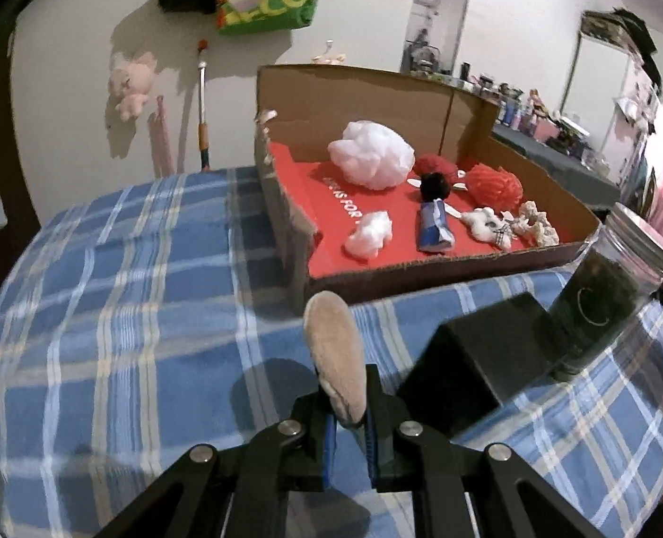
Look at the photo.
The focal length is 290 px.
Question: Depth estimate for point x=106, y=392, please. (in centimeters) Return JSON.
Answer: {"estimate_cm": 12.2}

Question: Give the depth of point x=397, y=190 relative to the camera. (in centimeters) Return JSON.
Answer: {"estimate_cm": 33.3}

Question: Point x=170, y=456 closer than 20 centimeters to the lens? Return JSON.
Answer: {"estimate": true}

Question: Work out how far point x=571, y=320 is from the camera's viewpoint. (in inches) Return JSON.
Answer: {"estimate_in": 5.5}

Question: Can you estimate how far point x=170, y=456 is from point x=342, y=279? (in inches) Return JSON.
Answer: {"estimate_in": 5.3}

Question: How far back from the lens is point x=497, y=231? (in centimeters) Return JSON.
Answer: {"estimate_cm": 26.6}

